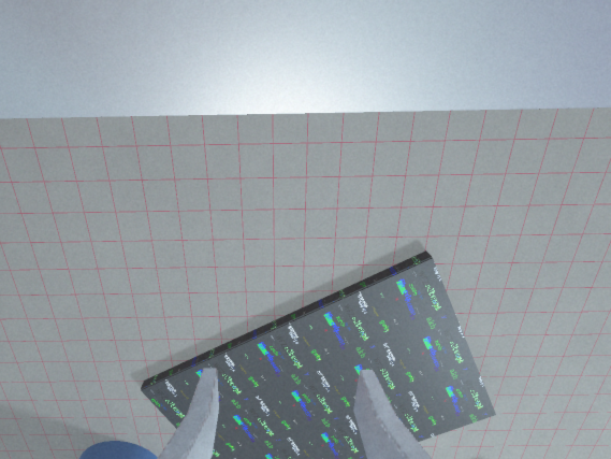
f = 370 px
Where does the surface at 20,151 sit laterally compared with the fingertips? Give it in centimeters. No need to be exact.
left 16
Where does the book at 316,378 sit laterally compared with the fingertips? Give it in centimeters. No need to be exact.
right 3
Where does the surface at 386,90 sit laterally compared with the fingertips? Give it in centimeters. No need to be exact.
right 6
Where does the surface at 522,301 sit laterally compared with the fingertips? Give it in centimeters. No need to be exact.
right 18
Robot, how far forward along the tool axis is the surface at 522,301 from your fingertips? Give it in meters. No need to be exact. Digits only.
0.13
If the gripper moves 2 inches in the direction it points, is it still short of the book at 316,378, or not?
yes
